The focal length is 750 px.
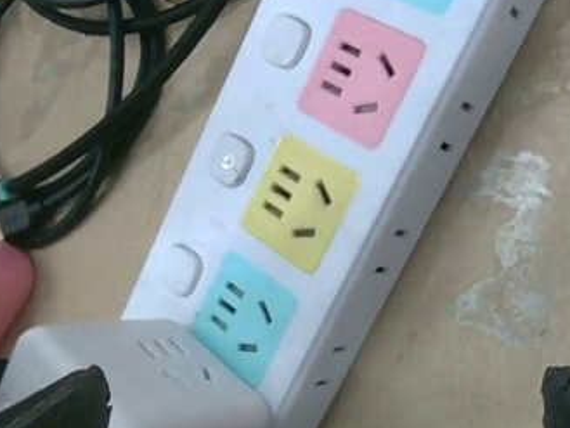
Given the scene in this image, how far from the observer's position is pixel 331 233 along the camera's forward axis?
224 mm

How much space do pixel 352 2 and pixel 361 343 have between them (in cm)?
10.5

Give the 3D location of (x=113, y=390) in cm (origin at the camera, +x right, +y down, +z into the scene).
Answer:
(-4.4, 4.6, 19.6)

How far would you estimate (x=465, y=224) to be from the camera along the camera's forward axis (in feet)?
0.757

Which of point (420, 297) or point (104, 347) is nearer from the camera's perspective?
point (104, 347)

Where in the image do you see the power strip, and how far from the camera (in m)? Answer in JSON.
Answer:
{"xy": [401, 97], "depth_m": 0.214}

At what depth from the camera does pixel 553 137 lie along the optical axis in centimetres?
21.8

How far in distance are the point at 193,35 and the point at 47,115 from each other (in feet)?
0.356

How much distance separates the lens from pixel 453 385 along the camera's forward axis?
0.746 feet

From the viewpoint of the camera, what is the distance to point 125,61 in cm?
32.8

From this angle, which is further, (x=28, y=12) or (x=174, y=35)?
(x=28, y=12)

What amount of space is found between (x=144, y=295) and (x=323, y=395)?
7.3 centimetres

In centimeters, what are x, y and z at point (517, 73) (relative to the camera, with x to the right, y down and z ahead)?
(7.0, -4.2, 22.6)

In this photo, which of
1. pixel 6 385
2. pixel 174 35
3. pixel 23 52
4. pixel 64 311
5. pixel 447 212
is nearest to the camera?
pixel 6 385

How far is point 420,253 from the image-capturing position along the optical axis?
0.239 m

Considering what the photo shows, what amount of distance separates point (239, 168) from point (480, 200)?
3.01 inches

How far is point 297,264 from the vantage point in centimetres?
22.9

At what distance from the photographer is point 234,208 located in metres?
0.246
